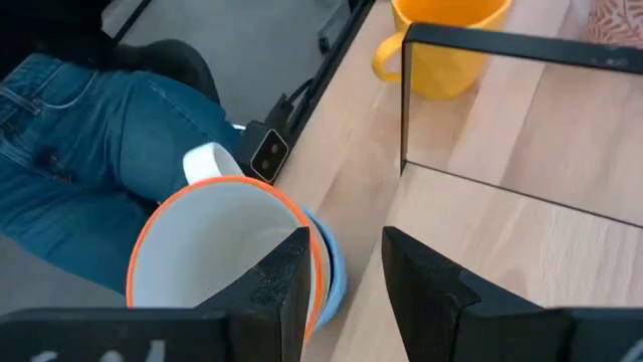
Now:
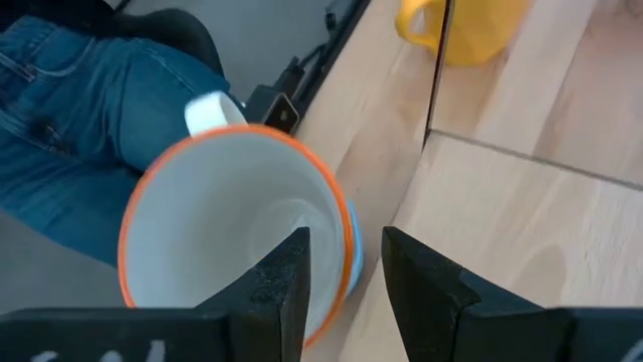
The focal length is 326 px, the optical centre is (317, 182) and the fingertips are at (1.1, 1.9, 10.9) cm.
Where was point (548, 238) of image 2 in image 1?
[511, 260]
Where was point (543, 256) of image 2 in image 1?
[506, 277]
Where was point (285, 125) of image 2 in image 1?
[275, 157]
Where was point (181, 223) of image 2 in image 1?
[181, 256]
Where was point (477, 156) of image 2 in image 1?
[448, 185]
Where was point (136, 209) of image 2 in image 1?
[144, 240]
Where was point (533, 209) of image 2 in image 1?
[498, 233]
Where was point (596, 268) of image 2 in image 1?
[553, 288]
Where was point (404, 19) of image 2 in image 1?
[380, 60]
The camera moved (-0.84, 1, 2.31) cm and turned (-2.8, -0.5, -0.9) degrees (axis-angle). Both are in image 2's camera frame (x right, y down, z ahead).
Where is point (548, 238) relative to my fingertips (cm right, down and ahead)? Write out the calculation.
Same point in image 1: (511, 260)
Lens distortion: small
Corrected for the turn = (511, 260) rotated by (2.8, 0.5, 0.9) degrees = (512, 247)
Disparity in x = 512 − 548 = -36 px
Pixels from centre = 512 − 317 = 195 px
Depth = (focal length × move right − pixels from centre × move ahead) / disparity = (326 × (-0.84) − 195 × 2.31) / (-36) = (-273.84 − 450.45) / (-36) = -724.29 / (-36) = 20.1 cm
Right of the camera ≈ 14.5 cm
Down from the camera ≈ 3.5 cm
From the fingertips = (right, down, depth) − fingertips = (14.5, 3.5, 20.1) − (1.1, 1.9, 10.9) = (13.4, 1.6, 9.2) cm
Between the fingers? no
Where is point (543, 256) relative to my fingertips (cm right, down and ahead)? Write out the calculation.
Same point in image 1: (506, 277)
Lens distortion: small
Corrected for the turn = (506, 277) rotated by (2.8, 0.5, 0.9) degrees = (506, 263)
Disparity in x = 506 − 543 = -37 px
Pixels from centre = 506 − 317 = 189 px
Depth = (focal length × move right − pixels from centre × move ahead) / disparity = (326 × (-0.84) − 189 × 2.31) / (-37) = (-273.84 − 436.59) / (-37) = -710.43 / (-37) = 19.2 cm
Right of the camera ≈ 13.5 cm
Down from the camera ≈ 4.5 cm
From the fingertips = (right, down, depth) − fingertips = (13.5, 4.5, 19.2) − (1.1, 1.9, 10.9) = (12.4, 2.6, 8.3) cm
Between the fingers? no
